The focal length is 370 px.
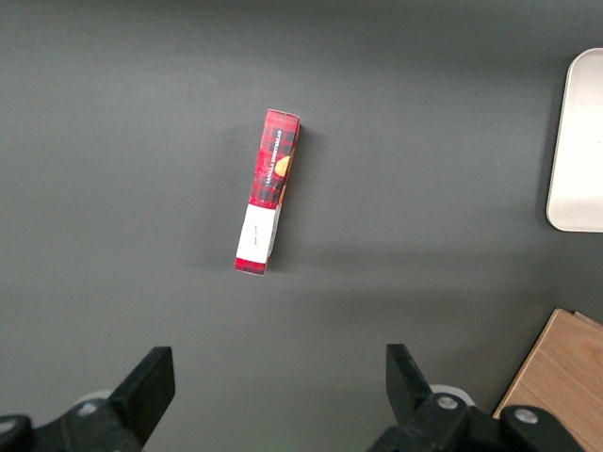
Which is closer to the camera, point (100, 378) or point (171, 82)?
point (171, 82)

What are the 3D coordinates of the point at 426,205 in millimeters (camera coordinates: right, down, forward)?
(184, -38, 549)

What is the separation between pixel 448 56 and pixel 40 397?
2.719 ft

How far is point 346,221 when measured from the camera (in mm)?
552

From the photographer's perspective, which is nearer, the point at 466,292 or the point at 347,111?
the point at 347,111

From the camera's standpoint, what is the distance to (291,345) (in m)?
0.59

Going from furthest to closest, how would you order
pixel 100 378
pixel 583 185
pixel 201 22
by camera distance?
pixel 100 378 → pixel 583 185 → pixel 201 22

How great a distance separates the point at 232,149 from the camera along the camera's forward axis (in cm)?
52.6

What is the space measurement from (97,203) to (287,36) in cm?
36.6

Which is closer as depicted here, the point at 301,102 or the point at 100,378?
the point at 301,102

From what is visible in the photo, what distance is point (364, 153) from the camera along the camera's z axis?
533mm

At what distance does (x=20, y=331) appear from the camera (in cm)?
57.8

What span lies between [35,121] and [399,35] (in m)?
0.53

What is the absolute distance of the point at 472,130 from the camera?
1.738 ft

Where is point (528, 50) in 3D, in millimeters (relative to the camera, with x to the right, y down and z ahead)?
(315, -254, 511)

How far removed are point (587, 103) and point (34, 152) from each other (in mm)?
800

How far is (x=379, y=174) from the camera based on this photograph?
53.9 cm

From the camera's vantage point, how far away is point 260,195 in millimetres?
456

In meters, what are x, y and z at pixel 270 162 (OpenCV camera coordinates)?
(-0.040, -0.083, 0.444)

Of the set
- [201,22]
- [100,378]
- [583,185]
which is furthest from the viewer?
[100,378]

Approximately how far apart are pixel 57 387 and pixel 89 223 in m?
0.29

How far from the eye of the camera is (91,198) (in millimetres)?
537

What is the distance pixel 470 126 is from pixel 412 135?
0.283 ft
